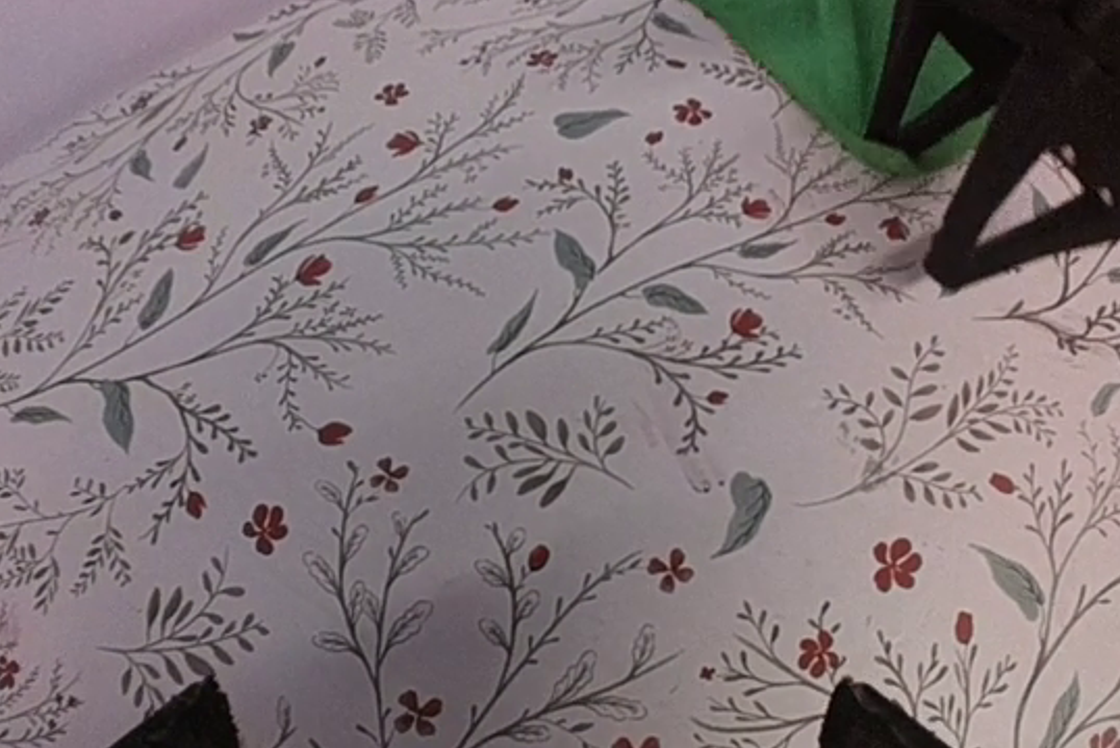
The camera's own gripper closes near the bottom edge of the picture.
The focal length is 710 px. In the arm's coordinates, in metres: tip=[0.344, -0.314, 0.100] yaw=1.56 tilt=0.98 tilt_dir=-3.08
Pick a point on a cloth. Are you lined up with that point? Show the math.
Cloth: at (804, 3)
Where the gripper would land if lowered vertically: (571, 742)
Gap right in the picture ≈ 0.131 m
Gap up in the picture ≈ 0.310 m
Picture right, in the arm's axes = (cos(yaw), sin(yaw)) = (cos(1.56), sin(1.56)) = (0.011, 1.000)
Picture up, in the arm's axes = (-sin(yaw), cos(yaw)) = (-1.000, 0.011)
Move = gap right × picture right + gap up × picture up = 0.131 × (0.011, 1.000) + 0.310 × (-1.000, 0.011) = (-0.309, 0.134) m
New position = tip + move = (0.344, -0.314) + (-0.309, 0.134) = (0.035, -0.180) m
Length of the move = √((-0.309)² + 0.134²) = 0.337 m
Lined up (within 0.02 m)? 0.337 ≥ 0.02, so no
